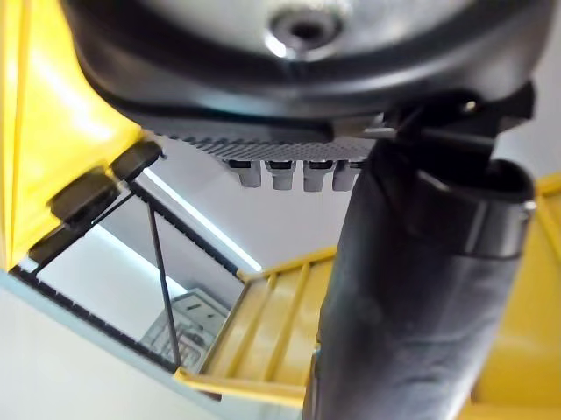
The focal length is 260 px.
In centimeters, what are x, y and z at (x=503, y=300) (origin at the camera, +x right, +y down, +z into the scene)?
(4.1, 1.5, 5.1)

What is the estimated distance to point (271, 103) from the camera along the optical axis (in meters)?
0.05

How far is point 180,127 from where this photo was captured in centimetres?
5.9

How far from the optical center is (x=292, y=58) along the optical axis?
43mm

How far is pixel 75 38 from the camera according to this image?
0.148ft

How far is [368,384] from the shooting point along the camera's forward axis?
0.07m

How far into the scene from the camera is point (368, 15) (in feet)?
0.13

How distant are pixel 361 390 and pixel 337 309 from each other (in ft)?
0.07

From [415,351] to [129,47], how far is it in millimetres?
79

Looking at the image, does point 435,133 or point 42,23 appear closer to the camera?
point 435,133

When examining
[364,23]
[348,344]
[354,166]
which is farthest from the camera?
[354,166]

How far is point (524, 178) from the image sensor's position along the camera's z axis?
0.160ft

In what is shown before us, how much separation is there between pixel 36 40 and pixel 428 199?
0.812 feet

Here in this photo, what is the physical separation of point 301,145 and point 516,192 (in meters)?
0.05

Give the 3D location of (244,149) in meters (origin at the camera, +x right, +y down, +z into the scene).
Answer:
(-0.014, -0.023, 0.079)

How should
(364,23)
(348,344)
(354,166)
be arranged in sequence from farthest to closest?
(354,166), (348,344), (364,23)

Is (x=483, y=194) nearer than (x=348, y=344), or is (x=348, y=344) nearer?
(x=483, y=194)

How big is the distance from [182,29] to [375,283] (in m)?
0.06

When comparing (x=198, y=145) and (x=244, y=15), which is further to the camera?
(x=198, y=145)

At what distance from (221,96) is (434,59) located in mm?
36

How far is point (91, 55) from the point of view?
0.150 ft

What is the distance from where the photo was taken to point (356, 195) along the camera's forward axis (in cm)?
6.2

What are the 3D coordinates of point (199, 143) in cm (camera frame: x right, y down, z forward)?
(-2.5, -2.2, 7.1)
